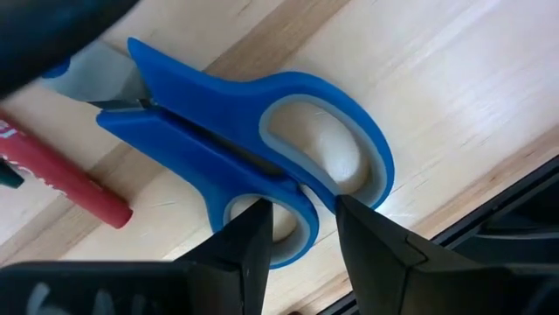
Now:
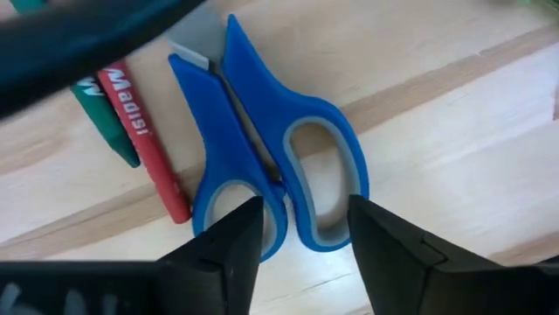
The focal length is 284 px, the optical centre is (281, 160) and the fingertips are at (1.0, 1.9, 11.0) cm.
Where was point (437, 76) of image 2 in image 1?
out of view
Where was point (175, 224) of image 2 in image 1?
[117, 229]
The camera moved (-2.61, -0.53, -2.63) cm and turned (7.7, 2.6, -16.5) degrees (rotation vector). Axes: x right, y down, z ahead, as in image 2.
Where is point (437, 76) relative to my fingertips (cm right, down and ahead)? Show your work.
In image 1: out of view, so can't triangulate
Depth ≈ 10.9 cm
Right of the camera = (x - centre x) × depth / focal length = (437 - 281) × 10.9 / 284 = 6.0 cm
Down from the camera = (y - centre y) × depth / focal length = (76 - 160) × 10.9 / 284 = -3.2 cm
From the fingertips = (right, down, depth) - fingertips = (6.0, -3.2, 10.9) - (1.0, 1.9, 11.0) = (5.0, -5.1, -0.1) cm
Between the fingers? no
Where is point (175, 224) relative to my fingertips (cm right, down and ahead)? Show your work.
In image 1: (117, 229)
Lens distortion: small
With the camera's turn undone = (117, 229) rotated by (-7.7, -2.6, 16.5) degrees = (74, 218)
Disparity in x = 74 - 175 = -101 px
Pixels from centre = 74 - 281 = -207 px
Depth = (focal length × move right - pixels from centre × move ahead) / disparity = (284 × (-2.61) - (-207) × (-2.63)) / (-101) = (-741.24 - 544.41) / (-101) = -1285.65 / (-101) = 12.7 cm
Right of the camera = (x - centre x) × depth / focal length = (175 - 281) × 12.7 / 284 = -4.7 cm
Down from the camera = (y - centre y) × depth / focal length = (224 - 160) × 12.7 / 284 = 2.9 cm
From the fingertips = (right, down, depth) - fingertips = (-4.7, 2.9, 12.7) - (1.0, 1.9, 11.0) = (-5.7, 1.0, 1.7) cm
Between the fingers? no
